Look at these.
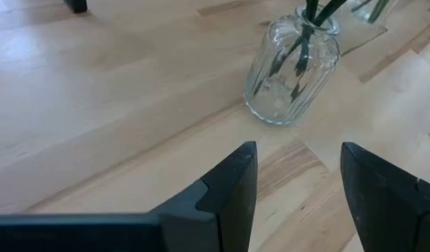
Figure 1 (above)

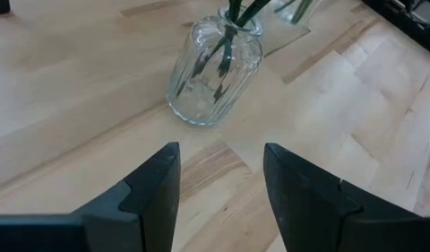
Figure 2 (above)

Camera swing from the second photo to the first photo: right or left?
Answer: left
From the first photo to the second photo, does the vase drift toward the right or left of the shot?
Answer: left
